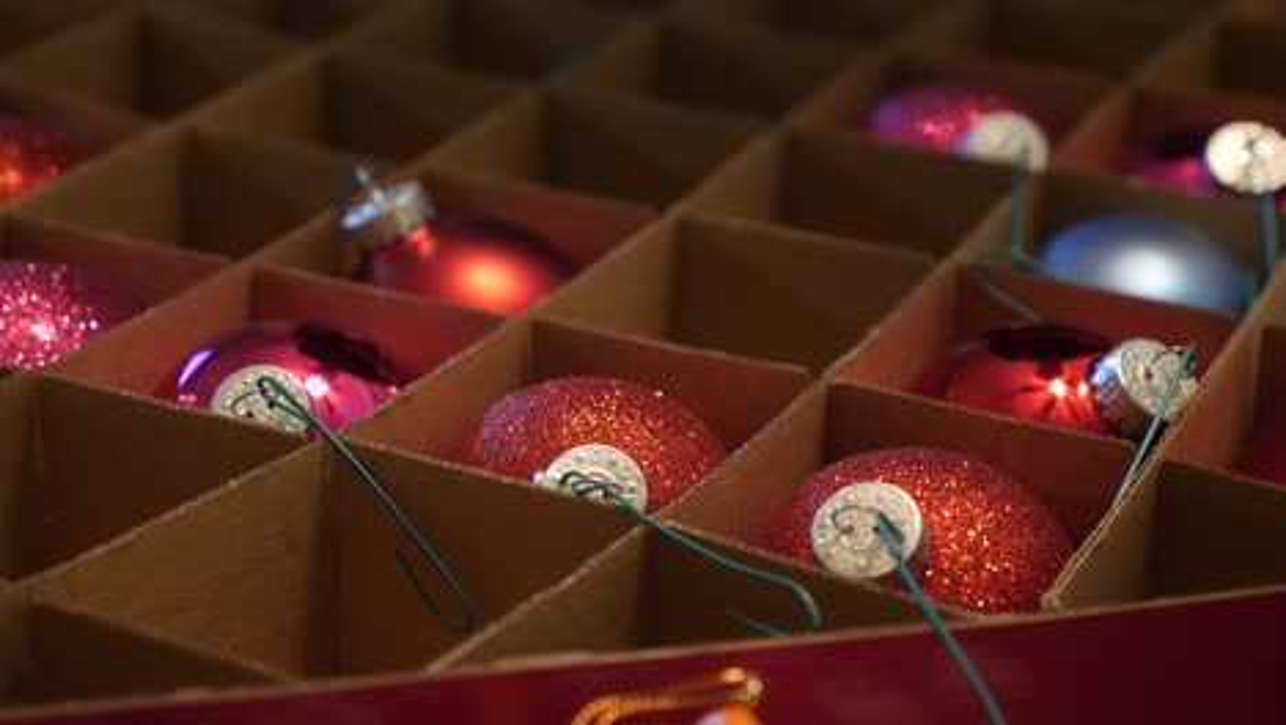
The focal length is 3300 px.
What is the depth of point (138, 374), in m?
0.770
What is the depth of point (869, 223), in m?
0.909
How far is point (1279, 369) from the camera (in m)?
0.792
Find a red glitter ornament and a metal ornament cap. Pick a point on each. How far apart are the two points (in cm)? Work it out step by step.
Red glitter ornament: pixel (935, 525), depth: about 68.5 cm
Metal ornament cap: pixel (861, 534), depth: about 67.4 cm
Offset across the image: about 1.6 cm
Depth offset = 68.5 - 67.4 = 1.1 cm
Distance = sqrt(offset across the image^2 + depth offset^2) = sqrt(1.6^2 + 1.1^2) = 1.9 cm
